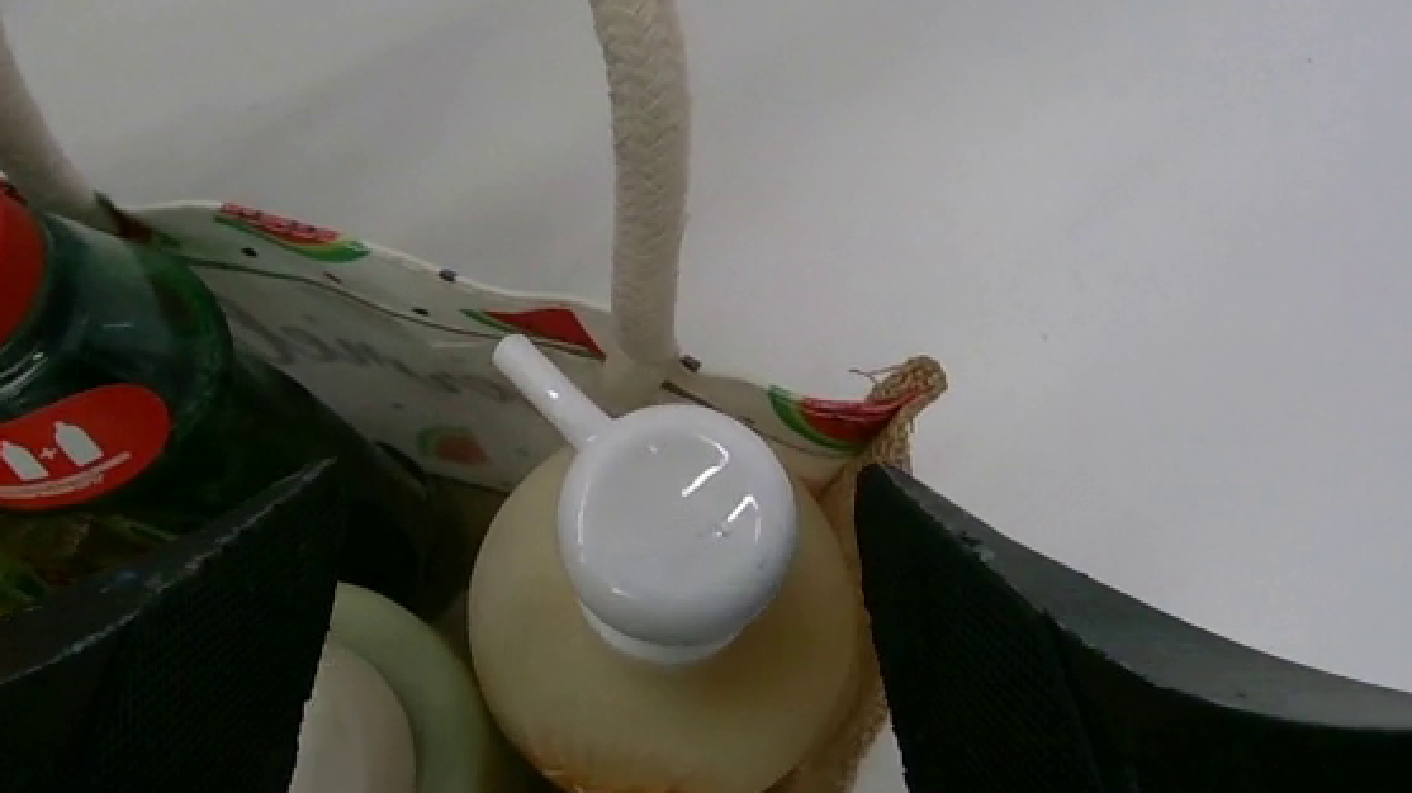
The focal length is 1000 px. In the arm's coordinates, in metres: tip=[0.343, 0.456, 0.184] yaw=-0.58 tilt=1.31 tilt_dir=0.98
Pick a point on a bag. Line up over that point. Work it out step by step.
Bag: pixel (386, 335)
Where the gripper would land: (596, 485)
Error right in the image ≈ -0.045 m
Error up in the image ≈ 0.048 m
Image right, in the arm's axes = (cos(yaw), sin(yaw)) = (cos(-0.58), sin(-0.58)) = (0.836, -0.548)
Image up, in the arm's axes = (-sin(yaw), cos(yaw)) = (0.548, 0.836)
Move = error right * image right + error up * image up = -0.045 * (0.836, -0.548) + 0.048 * (0.548, 0.836) = (-0.011, 0.065) m
New position = tip + move = (0.343, 0.456) + (-0.011, 0.065) = (0.332, 0.521) m
Length of the move = sqrt((-0.011)^2 + 0.065^2) = 0.066 m
Already lined up (within 0.02 m)? 0.066 >= 0.02, so no
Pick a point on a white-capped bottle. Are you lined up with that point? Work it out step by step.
White-capped bottle: pixel (662, 594)
Where the gripper would land: (596, 485)
Error right in the image ≈ 0.009 m
Error up in the image ≈ -0.021 m
Image right, in the arm's axes = (cos(yaw), sin(yaw)) = (cos(-0.58), sin(-0.58)) = (0.836, -0.548)
Image up, in the arm's axes = (-sin(yaw), cos(yaw)) = (0.548, 0.836)
Move = error right * image right + error up * image up = 0.009 * (0.836, -0.548) + (-0.021) * (0.548, 0.836) = (-0.004, -0.022) m
New position = tip + move = (0.343, 0.456) + (-0.004, -0.022) = (0.339, 0.434) m
Length of the move = sqrt((-0.004)^2 + (-0.022)^2) = 0.022 m
Lined up (within 0.02 m)? 0.022 >= 0.02, so no
